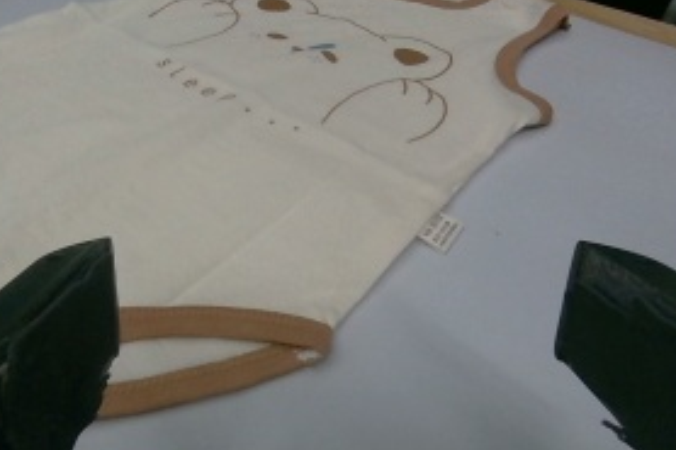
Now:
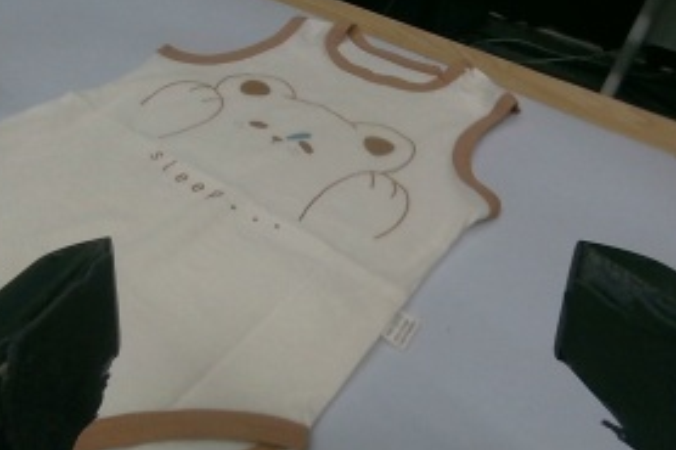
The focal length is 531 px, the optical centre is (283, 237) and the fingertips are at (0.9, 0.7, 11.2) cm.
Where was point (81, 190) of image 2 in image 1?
[78, 93]
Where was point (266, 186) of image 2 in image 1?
[284, 91]
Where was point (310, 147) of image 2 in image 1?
[334, 56]
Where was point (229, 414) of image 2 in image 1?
[238, 312]
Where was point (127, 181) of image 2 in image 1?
[130, 85]
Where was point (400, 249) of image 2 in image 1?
[438, 152]
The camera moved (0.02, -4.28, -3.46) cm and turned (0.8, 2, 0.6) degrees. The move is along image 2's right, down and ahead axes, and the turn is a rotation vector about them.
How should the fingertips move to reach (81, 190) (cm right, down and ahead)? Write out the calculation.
Same point in image 1: (78, 93)
Lens distortion: small
With the camera's turn undone = (78, 93) rotated by (-0.8, -2, -0.6) degrees = (56, 101)
Disparity in y = 101 - 190 = -89 px
Pixels from centre = 101 - 237 = -136 px
Depth = (focal length * move down - pixels from centre * move ahead) / disparity = (531 * (-4.28) - (-136) * (-3.46)) / (-89) = (-2272.68 - 470.56) / (-89) = -2743.24 / (-89) = 30.8 cm
Right of the camera = (x - centre x) * depth / focal length = (81 - 283) * 30.8 / 531 = -11.7 cm
Down from the camera = (y - centre y) * depth / focal length = (190 - 237) * 30.8 / 531 = -2.7 cm
From the fingertips = (right, down, depth) - fingertips = (-11.7, -2.7, 30.8) - (0.9, 0.7, 11.2) = (-12.6, -3.4, 19.6) cm
Between the fingers? no
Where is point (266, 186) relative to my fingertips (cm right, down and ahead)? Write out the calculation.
Same point in image 1: (284, 91)
Lens distortion: small
With the camera's turn undone = (284, 91) rotated by (-0.8, -2, -0.6) degrees = (264, 99)
Disparity in y = 99 - 186 = -87 px
Pixels from centre = 99 - 237 = -138 px
Depth = (focal length * move down - pixels from centre * move ahead) / disparity = (531 * (-4.28) - (-138) * (-3.46)) / (-87) = (-2272.68 - 477.48) / (-87) = -2750.16 / (-87) = 31.6 cm
Right of the camera = (x - centre x) * depth / focal length = (266 - 283) * 31.6 / 531 = -1.0 cm
Down from the camera = (y - centre y) * depth / focal length = (186 - 237) * 31.6 / 531 = -3.0 cm
From the fingertips = (right, down, depth) - fingertips = (-1.0, -3.0, 31.6) - (0.9, 0.7, 11.2) = (-1.9, -3.7, 20.4) cm
Between the fingers? no
